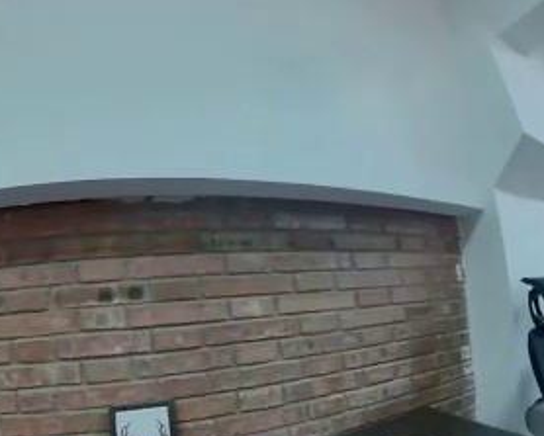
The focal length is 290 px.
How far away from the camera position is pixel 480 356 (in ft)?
2.54

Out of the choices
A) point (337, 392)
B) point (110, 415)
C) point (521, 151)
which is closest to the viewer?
point (110, 415)

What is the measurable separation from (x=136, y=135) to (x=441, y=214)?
917 mm

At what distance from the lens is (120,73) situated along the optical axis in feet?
2.34

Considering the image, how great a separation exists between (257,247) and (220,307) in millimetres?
184

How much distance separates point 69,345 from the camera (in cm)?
60.6

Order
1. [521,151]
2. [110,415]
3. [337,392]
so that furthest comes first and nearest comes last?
[521,151], [337,392], [110,415]

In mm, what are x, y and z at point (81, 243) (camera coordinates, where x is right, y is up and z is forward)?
(-467, -40, 695)

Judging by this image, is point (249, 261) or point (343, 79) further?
point (343, 79)

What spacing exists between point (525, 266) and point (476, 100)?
0.62m

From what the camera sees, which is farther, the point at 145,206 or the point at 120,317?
the point at 145,206

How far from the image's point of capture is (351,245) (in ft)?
2.78

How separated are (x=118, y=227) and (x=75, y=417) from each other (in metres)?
0.46

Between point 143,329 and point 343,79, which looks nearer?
point 143,329

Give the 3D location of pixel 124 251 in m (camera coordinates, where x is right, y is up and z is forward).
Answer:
(-0.361, -0.067, 0.711)

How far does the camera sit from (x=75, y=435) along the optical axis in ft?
1.73

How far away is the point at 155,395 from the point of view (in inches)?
23.70

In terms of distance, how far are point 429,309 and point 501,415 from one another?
46.5 centimetres

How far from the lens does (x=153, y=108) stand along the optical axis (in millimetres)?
699

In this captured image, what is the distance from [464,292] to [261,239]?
2.468ft

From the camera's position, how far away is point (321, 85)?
32.73 inches

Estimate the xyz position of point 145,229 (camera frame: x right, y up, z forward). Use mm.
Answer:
(-313, -20, 740)

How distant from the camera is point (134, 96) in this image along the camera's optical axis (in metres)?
0.70
